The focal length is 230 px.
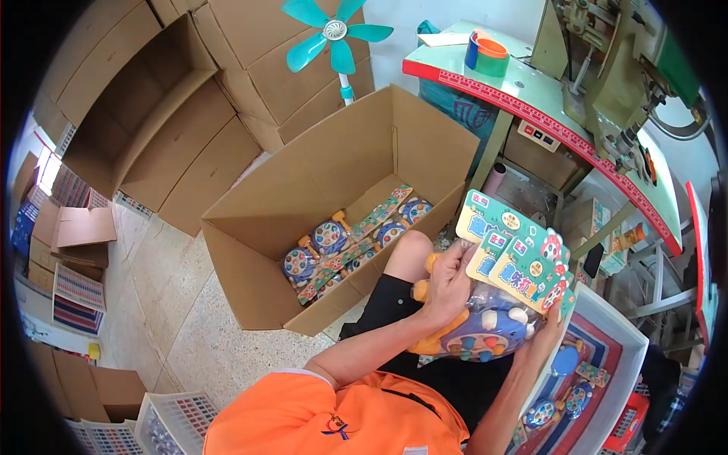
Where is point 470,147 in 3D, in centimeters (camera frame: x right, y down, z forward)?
(28.3, -23.1, 58.6)

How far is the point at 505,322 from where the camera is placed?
0.974ft

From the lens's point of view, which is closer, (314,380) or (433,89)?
(314,380)

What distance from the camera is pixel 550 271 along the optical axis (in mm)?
272

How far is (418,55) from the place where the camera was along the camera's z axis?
1.507 ft

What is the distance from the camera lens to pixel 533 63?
41.9 centimetres

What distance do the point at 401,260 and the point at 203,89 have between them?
3.819 feet

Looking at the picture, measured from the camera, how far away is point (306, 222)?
1.00 meters

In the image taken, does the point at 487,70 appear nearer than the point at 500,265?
No

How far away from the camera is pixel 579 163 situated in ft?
2.44

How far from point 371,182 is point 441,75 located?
704 millimetres

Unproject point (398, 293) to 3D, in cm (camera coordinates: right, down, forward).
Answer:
(6.3, 14.0, 49.4)

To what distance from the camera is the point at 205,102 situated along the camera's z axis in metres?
0.81

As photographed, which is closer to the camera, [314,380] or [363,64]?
[314,380]

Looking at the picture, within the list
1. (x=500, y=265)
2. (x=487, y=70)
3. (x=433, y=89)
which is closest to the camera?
(x=500, y=265)

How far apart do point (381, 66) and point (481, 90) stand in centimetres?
101.7

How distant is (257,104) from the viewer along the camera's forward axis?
32.44 inches

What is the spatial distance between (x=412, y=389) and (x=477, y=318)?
0.21 metres

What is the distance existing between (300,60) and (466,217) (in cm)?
79.0

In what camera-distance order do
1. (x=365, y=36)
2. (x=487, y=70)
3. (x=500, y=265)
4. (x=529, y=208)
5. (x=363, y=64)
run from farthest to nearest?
(x=363, y=64), (x=529, y=208), (x=365, y=36), (x=487, y=70), (x=500, y=265)

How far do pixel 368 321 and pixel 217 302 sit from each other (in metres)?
0.99

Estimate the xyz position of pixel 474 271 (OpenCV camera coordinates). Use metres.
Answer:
(0.131, 0.052, 0.269)

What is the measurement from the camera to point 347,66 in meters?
0.73
